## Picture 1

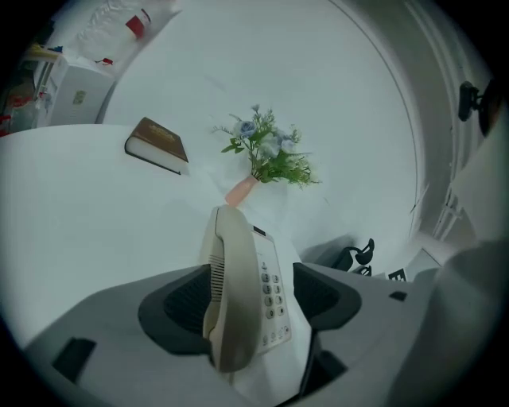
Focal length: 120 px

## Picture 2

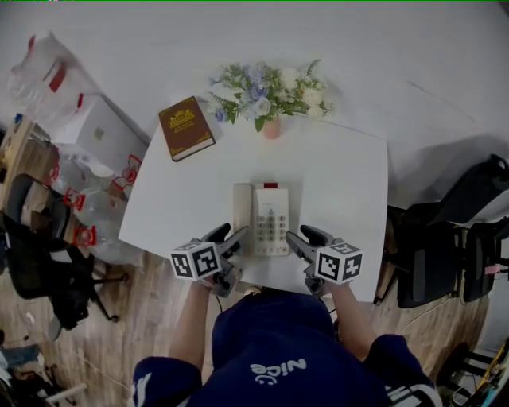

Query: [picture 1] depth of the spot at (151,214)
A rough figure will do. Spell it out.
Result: One hundred sixty-five millimetres
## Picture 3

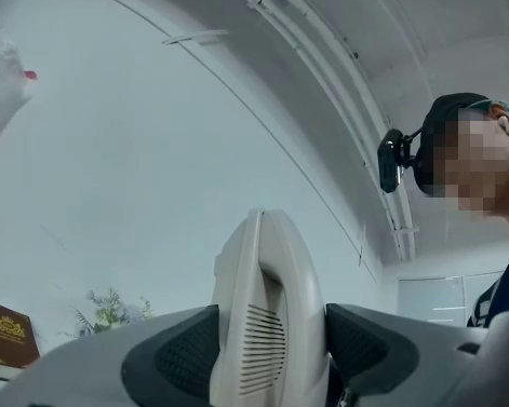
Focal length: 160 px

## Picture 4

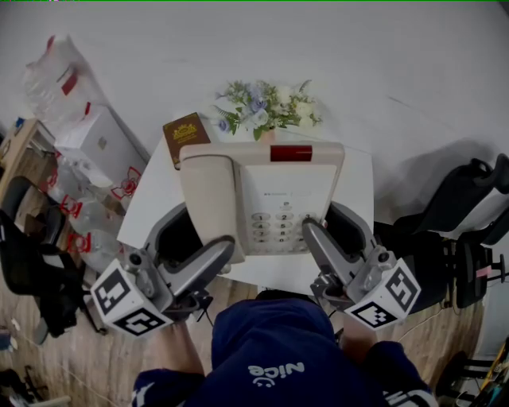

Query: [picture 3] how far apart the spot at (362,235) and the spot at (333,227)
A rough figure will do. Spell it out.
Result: Eight hundred ninety-two millimetres
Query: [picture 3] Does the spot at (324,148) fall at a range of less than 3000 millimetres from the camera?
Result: Yes
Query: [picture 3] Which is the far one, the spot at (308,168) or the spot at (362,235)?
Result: The spot at (362,235)
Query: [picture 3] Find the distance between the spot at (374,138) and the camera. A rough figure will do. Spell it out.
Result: One thousand two hundred eighty-five millimetres
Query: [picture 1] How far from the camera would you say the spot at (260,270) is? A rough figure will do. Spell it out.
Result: One hundred eighty-two millimetres
